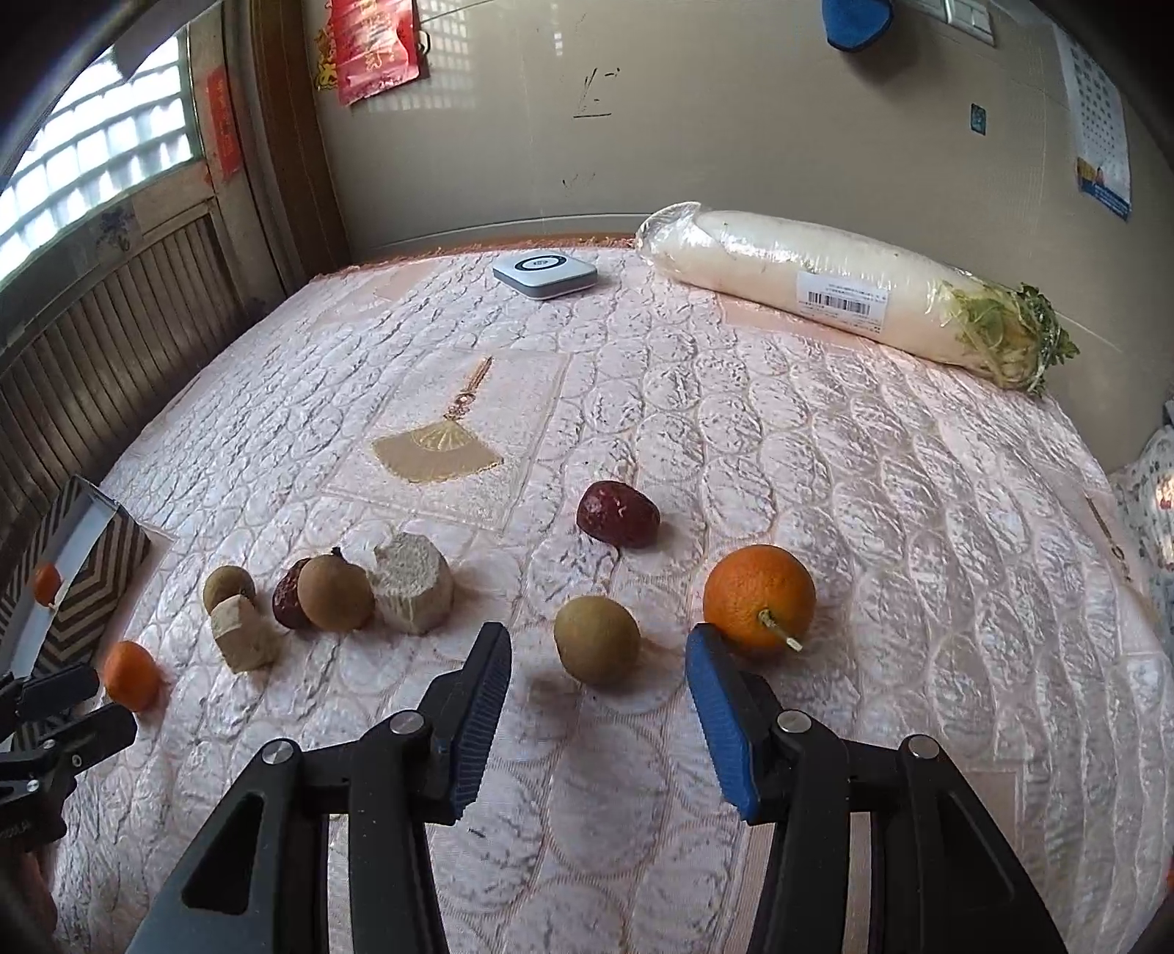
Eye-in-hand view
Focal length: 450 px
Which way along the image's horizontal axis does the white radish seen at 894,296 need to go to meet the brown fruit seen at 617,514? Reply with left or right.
left
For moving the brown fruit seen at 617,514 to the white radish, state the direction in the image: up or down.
up
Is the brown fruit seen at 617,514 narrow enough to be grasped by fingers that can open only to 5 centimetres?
yep
